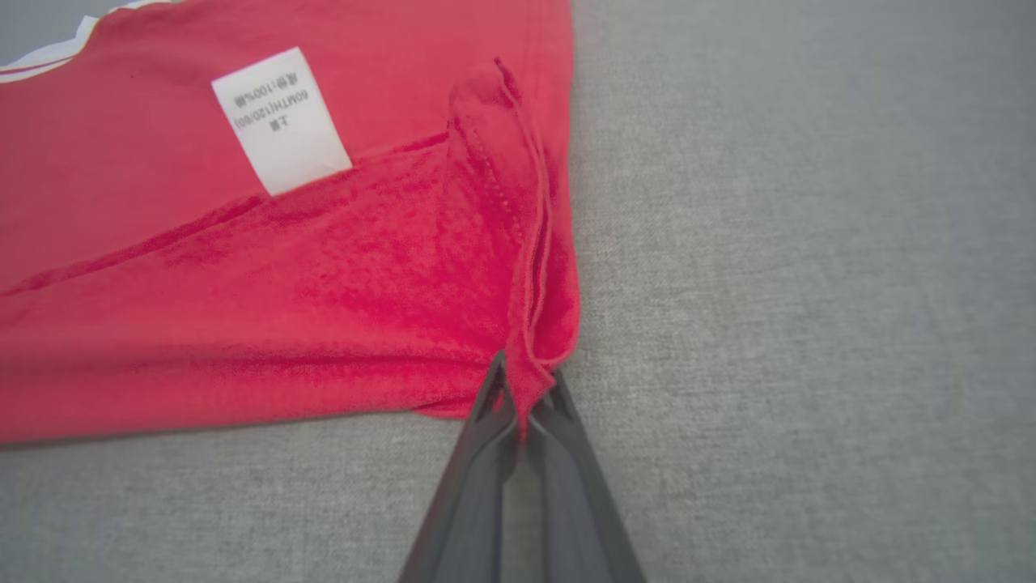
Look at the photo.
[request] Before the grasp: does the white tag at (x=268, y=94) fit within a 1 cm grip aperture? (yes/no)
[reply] no
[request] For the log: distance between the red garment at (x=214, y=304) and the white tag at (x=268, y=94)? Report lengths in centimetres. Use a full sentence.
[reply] The white tag at (x=268, y=94) lies at a distance from the red garment at (x=214, y=304) of about 5.9 cm.
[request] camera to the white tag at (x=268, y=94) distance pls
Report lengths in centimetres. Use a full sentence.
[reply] The distance between the camera and the white tag at (x=268, y=94) comes out to 10.1 cm.
